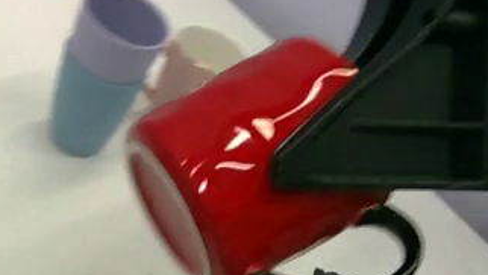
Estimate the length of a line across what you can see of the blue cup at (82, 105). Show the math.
True size ~ 6.6 cm
Edges: (54, 91), (119, 124)
Size in pixels = sqrt((119 - 54)**2 + (124 - 91)**2) = 73 px
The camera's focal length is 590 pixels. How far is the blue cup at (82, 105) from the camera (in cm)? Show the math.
Distance from the camera = focal length * true size / size in pixels = 590 * 6.6 / 73 = 53.3 cm
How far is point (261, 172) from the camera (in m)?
0.218
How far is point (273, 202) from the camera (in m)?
0.219
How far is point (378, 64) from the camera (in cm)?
21.8
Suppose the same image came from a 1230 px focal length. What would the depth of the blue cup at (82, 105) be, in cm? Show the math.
Distance from the camera = focal length * true size / size in pixels = 1230 * 6.6 / 73 = 111.2 cm
